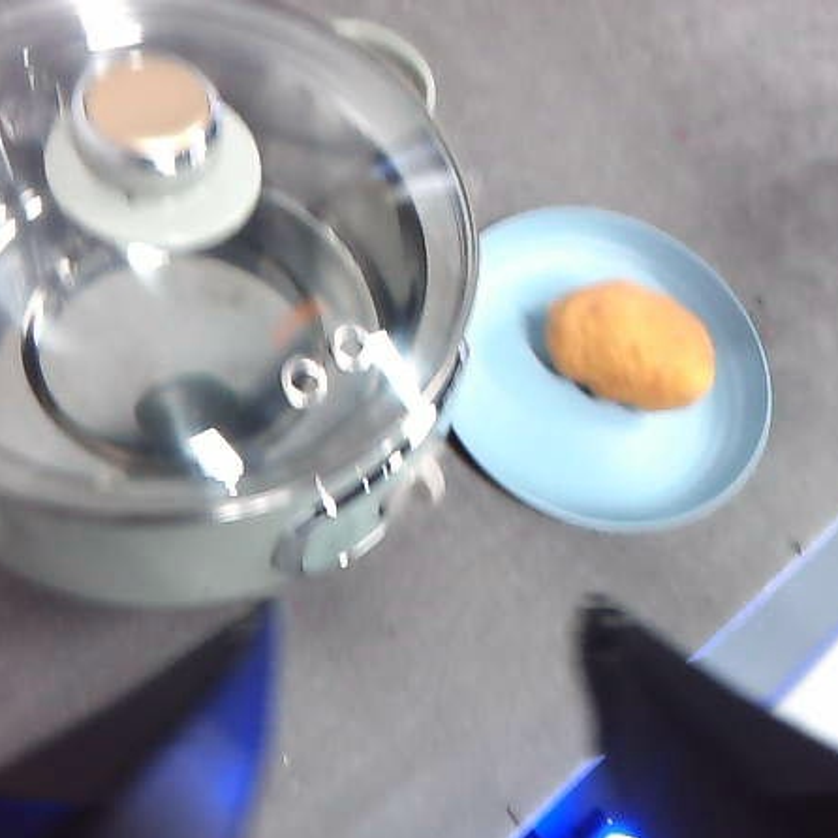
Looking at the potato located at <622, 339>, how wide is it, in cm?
6.1 centimeters

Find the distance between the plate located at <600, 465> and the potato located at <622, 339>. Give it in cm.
6.9 centimeters

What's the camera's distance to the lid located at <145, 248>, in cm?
28.7 centimeters

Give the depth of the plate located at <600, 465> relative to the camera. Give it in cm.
46.2 centimeters

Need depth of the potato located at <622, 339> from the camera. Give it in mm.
441 millimeters

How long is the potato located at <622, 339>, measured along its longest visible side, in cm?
9.3 centimeters

